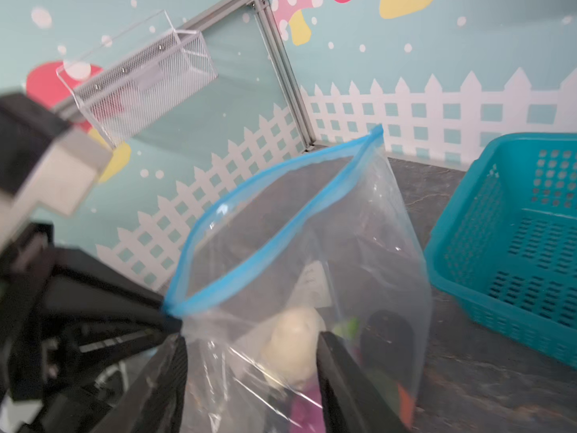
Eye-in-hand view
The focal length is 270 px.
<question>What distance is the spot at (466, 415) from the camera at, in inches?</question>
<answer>12.6 in</answer>
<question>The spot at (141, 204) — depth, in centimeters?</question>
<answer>63.6 cm</answer>
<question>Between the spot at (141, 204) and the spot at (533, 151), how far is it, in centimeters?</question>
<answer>74.1 cm</answer>
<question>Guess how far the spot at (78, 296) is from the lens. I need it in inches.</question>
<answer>5.2 in</answer>
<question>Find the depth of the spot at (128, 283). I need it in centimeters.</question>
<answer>16.1 cm</answer>
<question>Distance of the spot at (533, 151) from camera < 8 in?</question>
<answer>No</answer>
